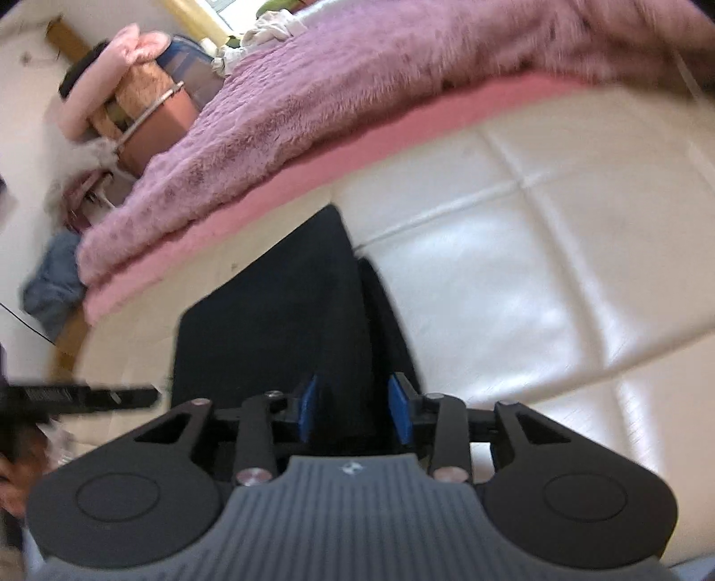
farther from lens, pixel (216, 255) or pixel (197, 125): Pixel (197, 125).
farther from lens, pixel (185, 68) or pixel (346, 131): Pixel (185, 68).
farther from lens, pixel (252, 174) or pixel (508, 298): Pixel (252, 174).
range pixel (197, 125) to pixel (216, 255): 106.9cm.
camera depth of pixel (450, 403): 9.3cm.
